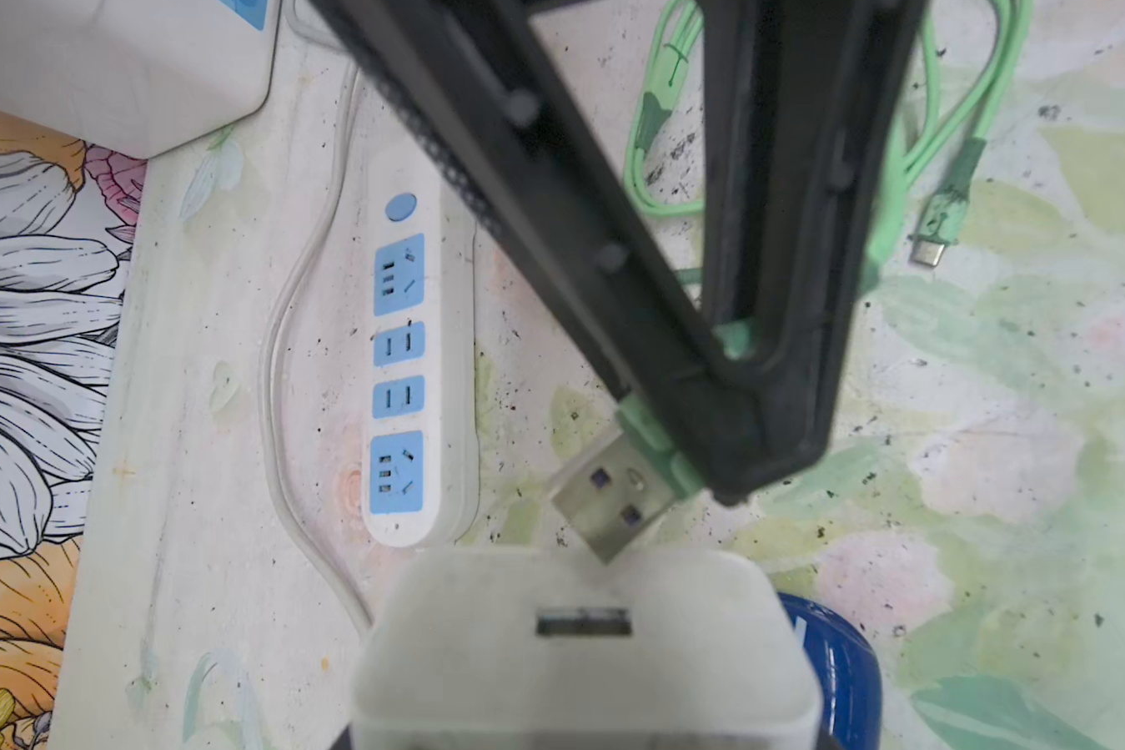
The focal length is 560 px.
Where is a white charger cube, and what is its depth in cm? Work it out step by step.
Pixel: (589, 708)
Endpoints: (351, 724), (817, 724)
Size in the image = 817 - 351 = 466 px
Real size ~ 5.4 cm
Distance from the camera = focal length * real size / size in the image = 560 * 5.4 / 466 = 6.5 cm
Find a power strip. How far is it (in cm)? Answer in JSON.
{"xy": [422, 451], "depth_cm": 26.1}
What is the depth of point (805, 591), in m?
0.200
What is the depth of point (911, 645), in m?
0.183
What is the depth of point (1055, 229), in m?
0.179
